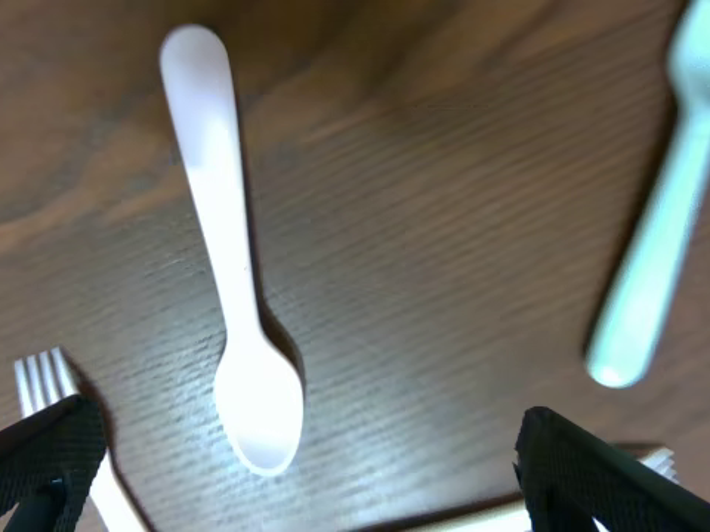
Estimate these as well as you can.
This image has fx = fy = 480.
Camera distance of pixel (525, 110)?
6.7 inches
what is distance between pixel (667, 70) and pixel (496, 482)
6.6 inches
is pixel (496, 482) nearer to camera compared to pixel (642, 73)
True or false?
False
